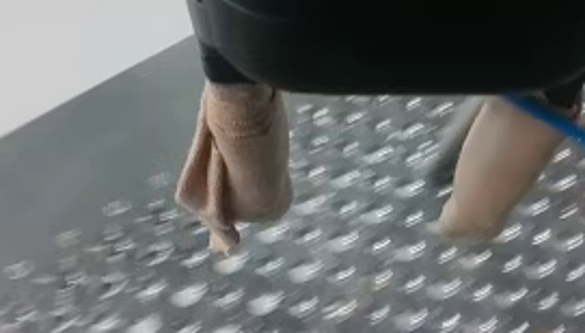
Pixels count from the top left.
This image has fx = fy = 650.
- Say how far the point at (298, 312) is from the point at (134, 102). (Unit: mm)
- 110 mm
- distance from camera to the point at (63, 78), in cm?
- 27.9 cm
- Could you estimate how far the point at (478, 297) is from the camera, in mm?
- 263 mm
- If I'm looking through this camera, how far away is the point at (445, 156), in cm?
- 27.3 cm
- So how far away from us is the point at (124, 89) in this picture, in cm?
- 28.1 cm
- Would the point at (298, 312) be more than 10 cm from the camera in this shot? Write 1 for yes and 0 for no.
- 1
